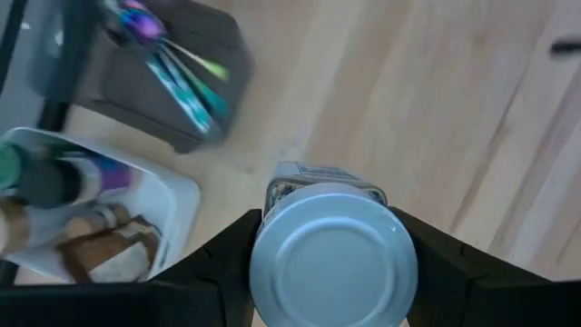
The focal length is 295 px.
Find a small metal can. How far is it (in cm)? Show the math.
Location: (331, 258)
Endpoints: (254, 244), (413, 244)
Size in the image = 413 − 254 = 159 px
Physical size ≈ 4.2 cm
Distance = focal length × physical size ÷ size in the image = 295 × 4.2 ÷ 159 = 7.8 cm
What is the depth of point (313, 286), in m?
0.075
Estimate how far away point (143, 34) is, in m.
0.338
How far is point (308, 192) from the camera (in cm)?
8.1
